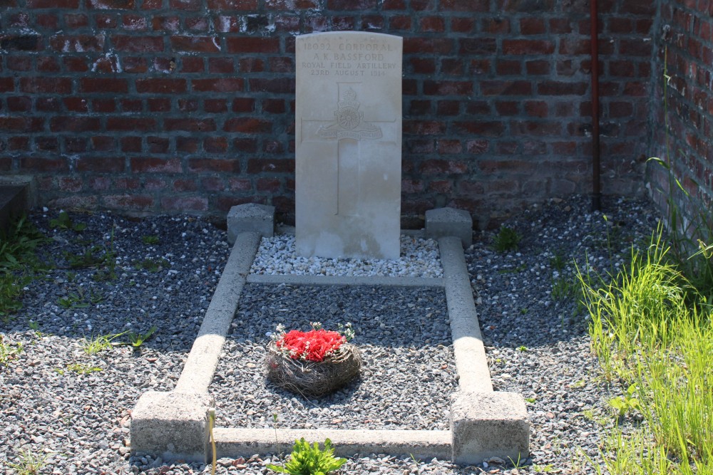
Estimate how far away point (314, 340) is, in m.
3.754
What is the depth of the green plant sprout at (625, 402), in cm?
347.8
